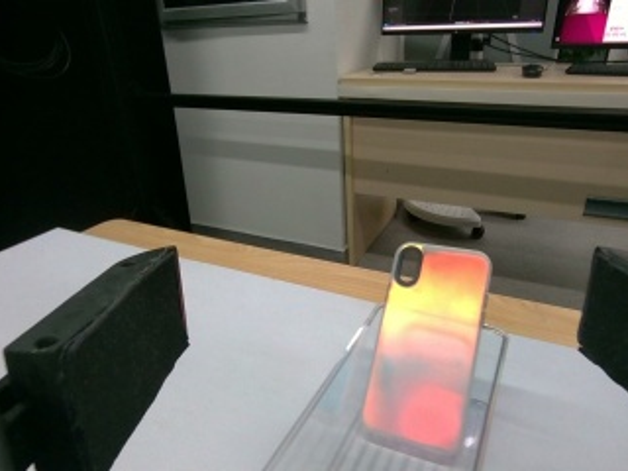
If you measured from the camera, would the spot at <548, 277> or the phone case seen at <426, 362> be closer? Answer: The phone case seen at <426, 362>.
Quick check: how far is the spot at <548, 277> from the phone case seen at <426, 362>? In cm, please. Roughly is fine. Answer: 155 cm.
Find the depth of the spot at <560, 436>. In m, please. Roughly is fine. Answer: 0.29 m.
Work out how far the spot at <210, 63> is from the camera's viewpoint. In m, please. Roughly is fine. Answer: 1.63 m.
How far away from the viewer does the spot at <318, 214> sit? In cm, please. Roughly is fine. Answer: 171 cm.
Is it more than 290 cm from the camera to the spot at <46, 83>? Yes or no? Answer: No.
